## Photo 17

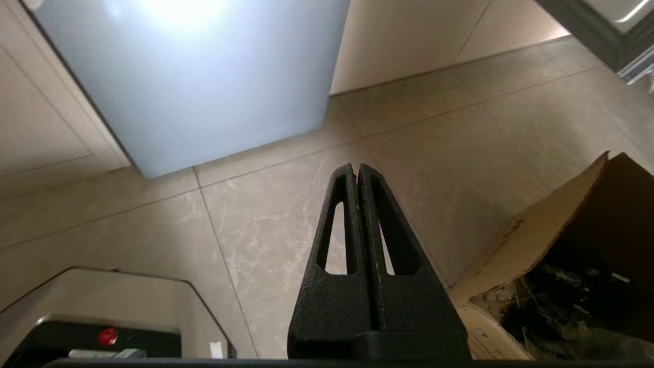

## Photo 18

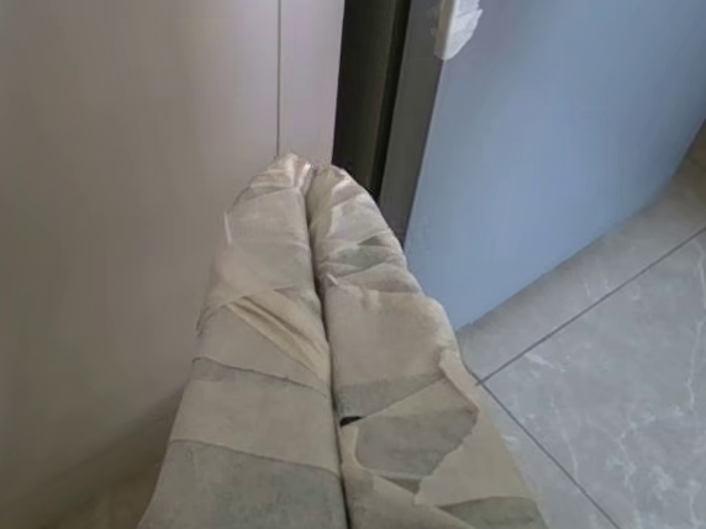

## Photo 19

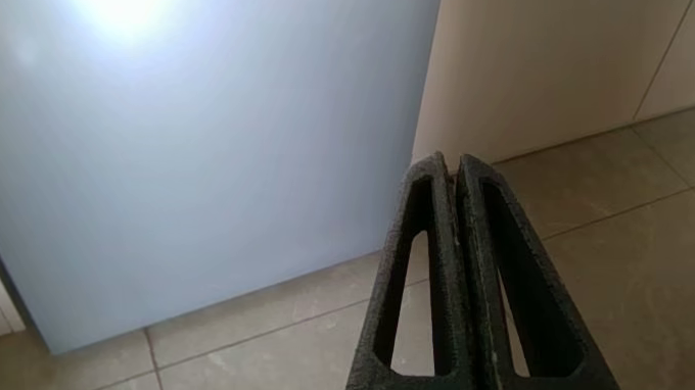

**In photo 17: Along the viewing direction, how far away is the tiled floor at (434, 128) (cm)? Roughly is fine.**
Depth: 134 centimeters.

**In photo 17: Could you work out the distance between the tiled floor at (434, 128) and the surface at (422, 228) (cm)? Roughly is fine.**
Around 44 centimeters, point to point.

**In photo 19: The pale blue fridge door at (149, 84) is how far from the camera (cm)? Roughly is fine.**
80 centimeters.

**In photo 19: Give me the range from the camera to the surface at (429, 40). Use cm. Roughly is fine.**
94 centimeters or so.

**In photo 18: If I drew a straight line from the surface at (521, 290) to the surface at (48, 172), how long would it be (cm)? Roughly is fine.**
Somewhere around 81 centimeters.

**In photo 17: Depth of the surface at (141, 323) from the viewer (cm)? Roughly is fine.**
About 65 centimeters from the camera.

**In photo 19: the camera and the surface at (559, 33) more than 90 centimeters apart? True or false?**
true

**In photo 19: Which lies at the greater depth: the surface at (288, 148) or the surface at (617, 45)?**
The surface at (617, 45) is farther.

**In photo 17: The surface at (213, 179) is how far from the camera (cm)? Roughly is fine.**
Roughly 110 centimeters.

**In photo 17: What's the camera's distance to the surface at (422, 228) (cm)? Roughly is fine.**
About 113 centimeters from the camera.

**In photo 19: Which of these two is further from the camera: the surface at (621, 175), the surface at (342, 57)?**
The surface at (621, 175).

